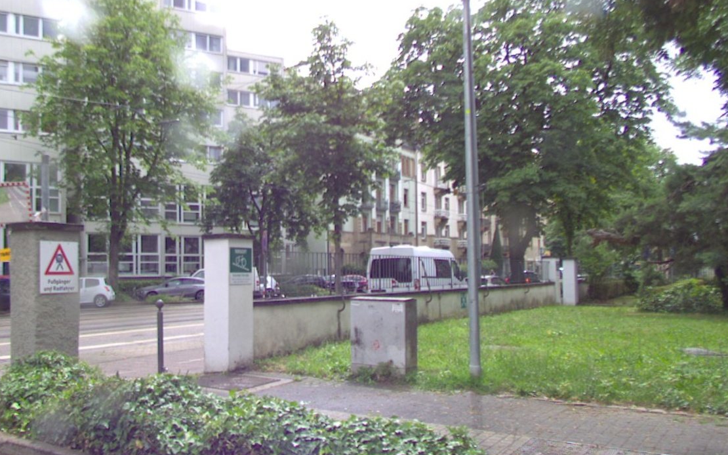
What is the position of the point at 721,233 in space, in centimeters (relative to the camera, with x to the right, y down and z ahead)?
(884, 16, 1829)

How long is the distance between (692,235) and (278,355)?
13449mm

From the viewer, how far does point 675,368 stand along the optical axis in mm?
8599

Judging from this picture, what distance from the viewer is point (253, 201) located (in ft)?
144

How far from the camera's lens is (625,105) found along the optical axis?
34.1 meters

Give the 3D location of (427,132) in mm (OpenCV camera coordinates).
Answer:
(3312, -5055, 37336)

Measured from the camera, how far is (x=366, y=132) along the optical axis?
19915mm

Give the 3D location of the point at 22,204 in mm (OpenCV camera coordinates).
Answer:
(-5631, -381, 10088)

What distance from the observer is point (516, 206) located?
2977 centimetres

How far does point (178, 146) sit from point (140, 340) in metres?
17.3

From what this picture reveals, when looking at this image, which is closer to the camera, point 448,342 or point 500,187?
point 448,342

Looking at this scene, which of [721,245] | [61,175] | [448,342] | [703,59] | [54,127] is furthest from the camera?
[61,175]

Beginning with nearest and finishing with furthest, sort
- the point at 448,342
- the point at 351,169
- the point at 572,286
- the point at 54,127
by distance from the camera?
the point at 448,342
the point at 351,169
the point at 572,286
the point at 54,127

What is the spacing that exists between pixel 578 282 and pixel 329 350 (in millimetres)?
19686

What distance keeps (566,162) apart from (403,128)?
7674 millimetres

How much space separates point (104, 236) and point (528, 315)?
31.3 metres

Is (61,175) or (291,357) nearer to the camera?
(291,357)

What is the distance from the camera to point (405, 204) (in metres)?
77.9

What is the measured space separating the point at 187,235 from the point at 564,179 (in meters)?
27.4

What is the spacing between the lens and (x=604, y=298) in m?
27.9

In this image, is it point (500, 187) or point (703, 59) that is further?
point (500, 187)

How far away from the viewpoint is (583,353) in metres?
9.87

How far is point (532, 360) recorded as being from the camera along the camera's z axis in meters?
8.95
